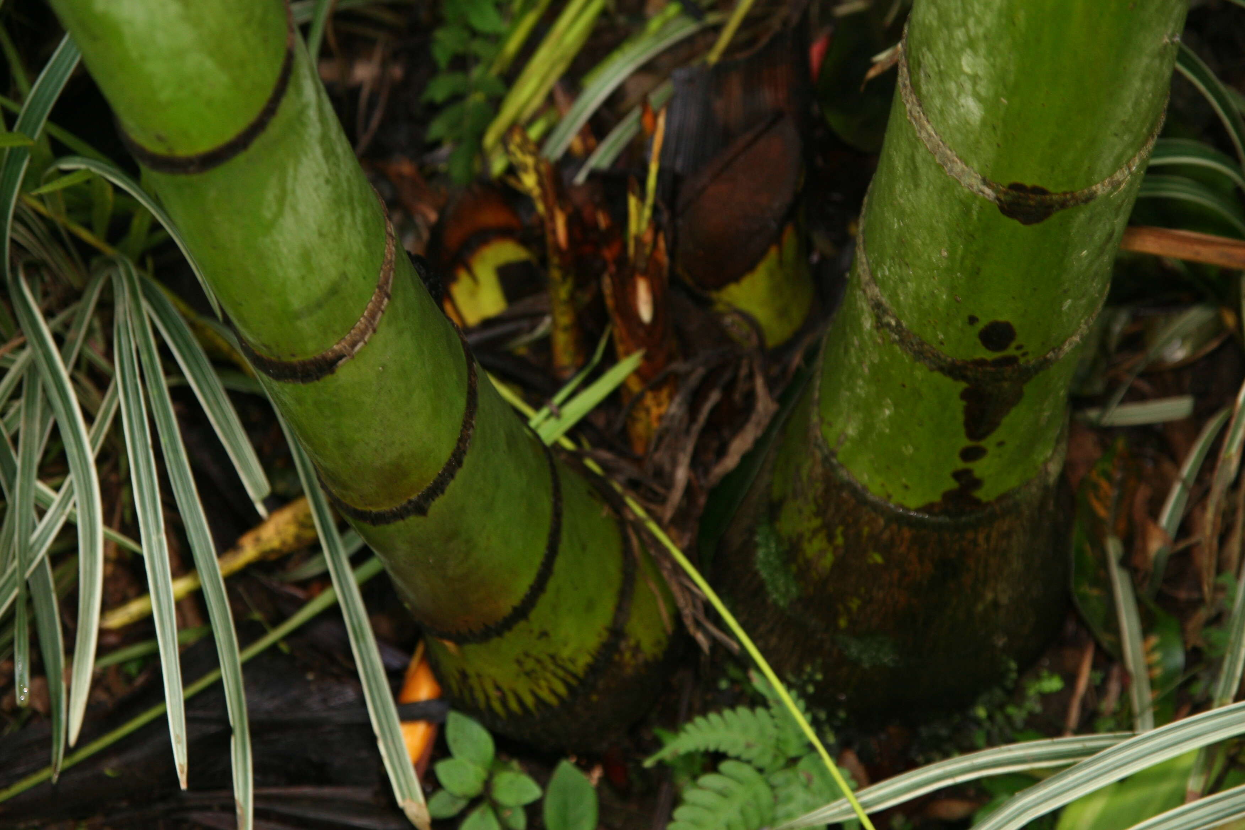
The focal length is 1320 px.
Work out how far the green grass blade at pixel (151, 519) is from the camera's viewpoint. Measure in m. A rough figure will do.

0.55

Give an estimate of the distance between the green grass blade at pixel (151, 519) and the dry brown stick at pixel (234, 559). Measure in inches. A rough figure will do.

3

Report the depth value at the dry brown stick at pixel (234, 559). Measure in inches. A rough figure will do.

25

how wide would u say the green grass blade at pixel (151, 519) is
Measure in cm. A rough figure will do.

1

